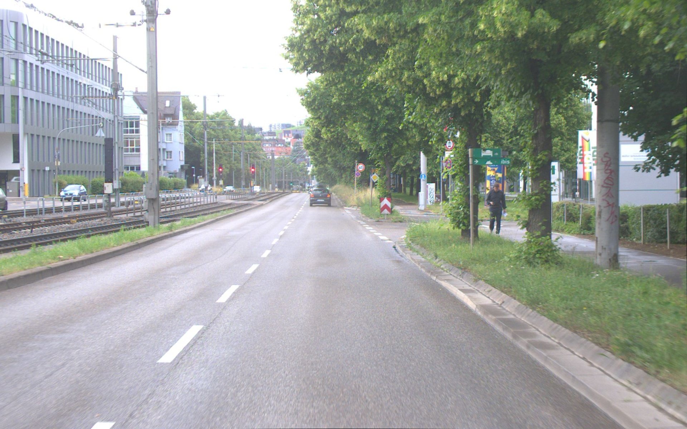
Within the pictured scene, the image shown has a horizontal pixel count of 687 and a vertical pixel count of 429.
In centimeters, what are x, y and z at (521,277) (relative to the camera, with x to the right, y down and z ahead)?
(258, 95, 1750)

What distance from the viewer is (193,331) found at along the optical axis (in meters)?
13.4

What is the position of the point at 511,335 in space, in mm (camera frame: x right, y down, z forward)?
(1847, 1345, 13267)

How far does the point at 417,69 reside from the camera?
27410 mm

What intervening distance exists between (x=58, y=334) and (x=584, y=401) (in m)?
6.20

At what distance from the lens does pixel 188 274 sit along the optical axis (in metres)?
22.0

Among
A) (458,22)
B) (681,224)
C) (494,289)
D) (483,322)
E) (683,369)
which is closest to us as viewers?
(683,369)

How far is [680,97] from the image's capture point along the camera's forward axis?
28856 millimetres

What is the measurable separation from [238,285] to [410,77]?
379 inches

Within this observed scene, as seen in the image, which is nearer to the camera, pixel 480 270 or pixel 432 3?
pixel 432 3

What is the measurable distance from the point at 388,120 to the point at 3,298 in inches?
1749

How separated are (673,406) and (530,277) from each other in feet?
31.0

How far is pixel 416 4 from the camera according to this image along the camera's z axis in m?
19.9

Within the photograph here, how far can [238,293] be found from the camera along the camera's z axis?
18.0 metres

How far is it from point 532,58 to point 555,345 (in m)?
7.80

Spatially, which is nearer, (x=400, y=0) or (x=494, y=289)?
(x=494, y=289)

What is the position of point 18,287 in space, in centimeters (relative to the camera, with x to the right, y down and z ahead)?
(-485, 116, 1841)

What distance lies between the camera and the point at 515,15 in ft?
56.7

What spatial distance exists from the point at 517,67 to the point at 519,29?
3.17 feet

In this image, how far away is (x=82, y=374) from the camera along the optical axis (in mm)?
10247

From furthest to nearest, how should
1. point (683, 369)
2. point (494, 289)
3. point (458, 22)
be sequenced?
point (458, 22)
point (494, 289)
point (683, 369)

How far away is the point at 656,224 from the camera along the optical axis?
1274 inches

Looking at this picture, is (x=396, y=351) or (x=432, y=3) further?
(x=432, y=3)
